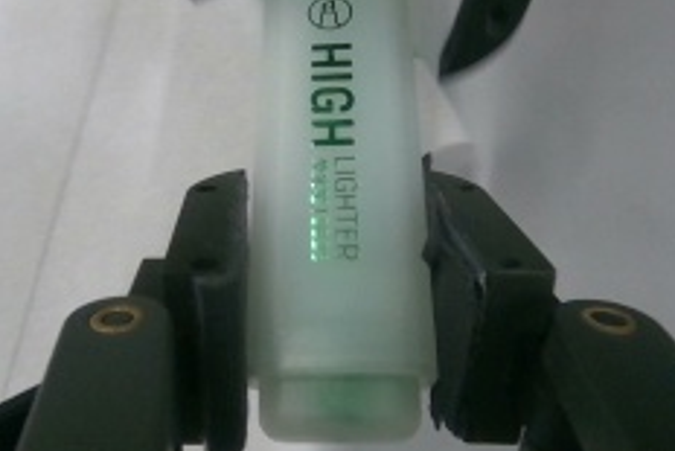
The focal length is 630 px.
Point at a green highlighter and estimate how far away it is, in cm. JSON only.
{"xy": [341, 330], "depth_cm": 7.3}
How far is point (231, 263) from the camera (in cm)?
7.0
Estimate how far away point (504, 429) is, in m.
0.073
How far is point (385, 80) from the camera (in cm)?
8.6
